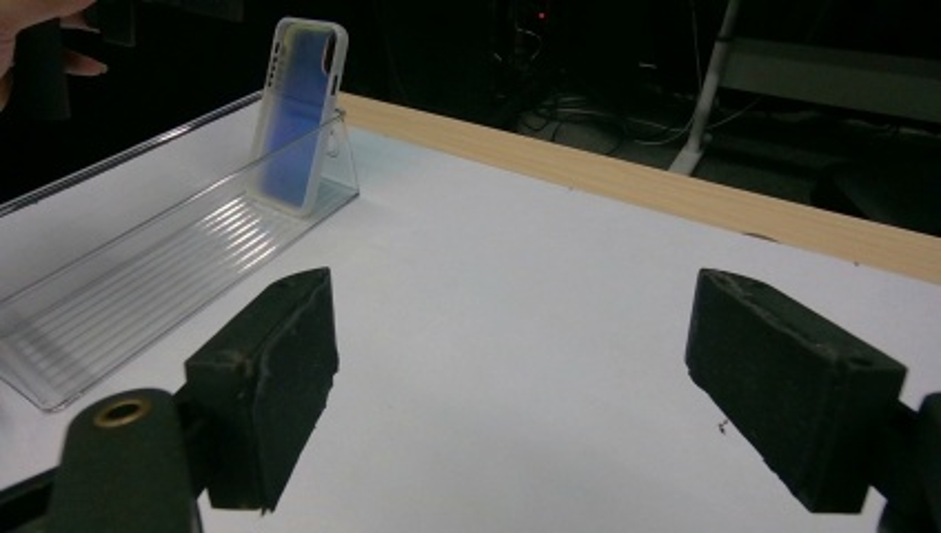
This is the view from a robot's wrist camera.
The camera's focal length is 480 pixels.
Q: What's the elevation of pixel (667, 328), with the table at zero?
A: 0 mm
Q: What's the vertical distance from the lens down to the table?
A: 225 mm
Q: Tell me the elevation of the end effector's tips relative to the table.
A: 144 mm
